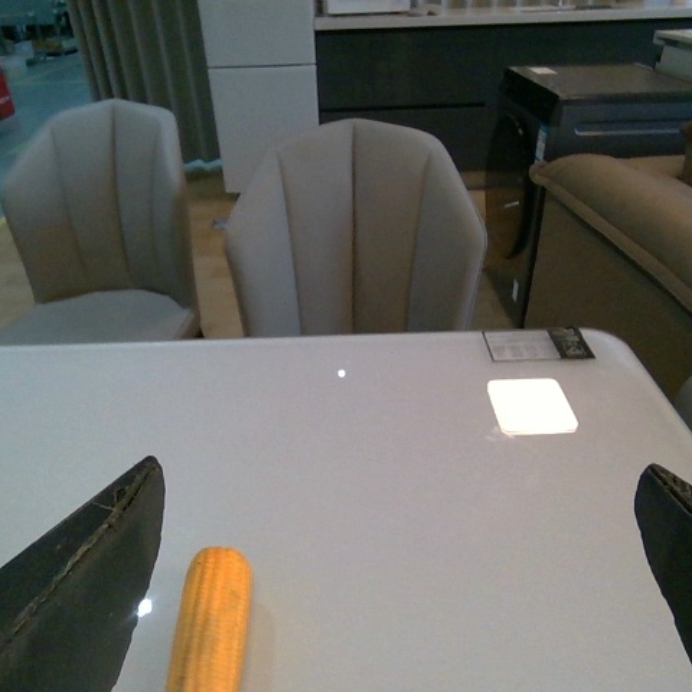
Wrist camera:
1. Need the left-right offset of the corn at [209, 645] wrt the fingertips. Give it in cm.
10.1 cm to the left.
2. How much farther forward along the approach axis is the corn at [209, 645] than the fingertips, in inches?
5.9 in.
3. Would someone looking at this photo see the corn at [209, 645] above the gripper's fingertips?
No.
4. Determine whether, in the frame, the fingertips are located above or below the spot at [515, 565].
Above.
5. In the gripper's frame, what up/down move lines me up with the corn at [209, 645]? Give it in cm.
28.1 cm down.
